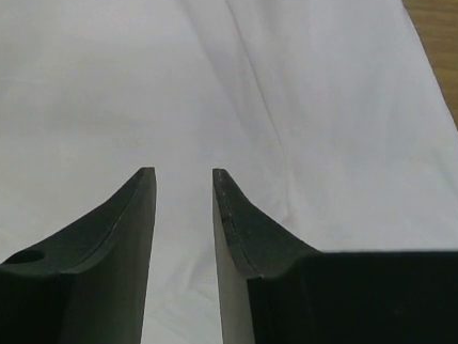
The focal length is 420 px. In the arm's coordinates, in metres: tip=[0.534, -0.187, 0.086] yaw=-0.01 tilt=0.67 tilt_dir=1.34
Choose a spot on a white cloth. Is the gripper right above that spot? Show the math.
White cloth: pixel (73, 25)
Spot straight below the gripper: (166, 137)
Error right in the picture: about -0.041 m
Error up in the picture: about 0.054 m
Picture right, in the arm's axes = (cos(yaw), sin(yaw)) = (cos(-0.01), sin(-0.01)) = (1.000, -0.010)
Picture up, in the arm's axes = (-sin(yaw), cos(yaw)) = (0.010, 1.000)
Move = error right * picture right + error up * picture up = -0.041 * (1.000, -0.010) + 0.054 * (0.010, 1.000) = (-0.040, 0.054) m
Goal = tip + move = (0.534, -0.187) + (-0.040, 0.054) = (0.494, -0.133) m
Length of the move = sqrt((-0.040)^2 + 0.054^2) = 0.067 m
Lined up (within 0.02 m)? 0.067 >= 0.02, so no
